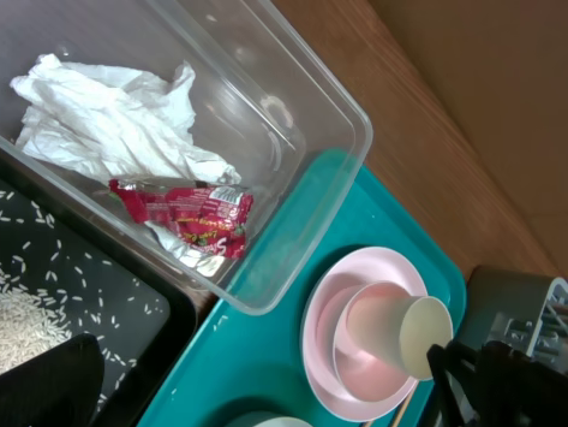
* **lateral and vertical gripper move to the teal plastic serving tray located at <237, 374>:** left: 50 mm, down: 218 mm
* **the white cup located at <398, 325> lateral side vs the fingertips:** right
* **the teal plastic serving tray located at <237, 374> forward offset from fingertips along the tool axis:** 190 mm
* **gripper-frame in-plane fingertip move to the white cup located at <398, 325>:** right: 94 mm, down: 162 mm
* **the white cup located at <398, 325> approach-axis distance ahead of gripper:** 194 mm
